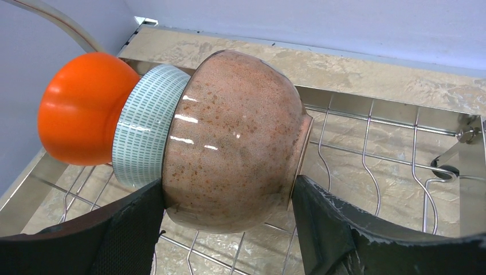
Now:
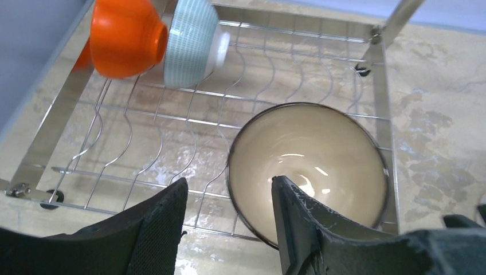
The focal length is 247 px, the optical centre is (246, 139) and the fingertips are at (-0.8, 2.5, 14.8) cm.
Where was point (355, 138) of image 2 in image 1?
out of view
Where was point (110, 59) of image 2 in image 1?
[63, 147]
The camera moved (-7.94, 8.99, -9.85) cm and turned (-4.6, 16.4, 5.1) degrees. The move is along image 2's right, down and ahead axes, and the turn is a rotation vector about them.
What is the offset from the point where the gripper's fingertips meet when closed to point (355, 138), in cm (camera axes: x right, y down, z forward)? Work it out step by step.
Same point in image 1: out of view, so can't triangulate
Estimated depth ≈ 21.3 cm
Right of the camera = (x - centre x) · depth / focal length = (355 - 246) · 21.3 / 247 = 9.4 cm
Down from the camera = (y - centre y) · depth / focal length = (138 - 139) · 21.3 / 247 = -0.1 cm
From the fingertips = (right, down, depth) - fingertips = (9.4, -0.1, 21.3) - (-0.8, 2.5, 14.8) = (10.2, -2.6, 6.5) cm
If I closed now, would that point be between the fingertips? no
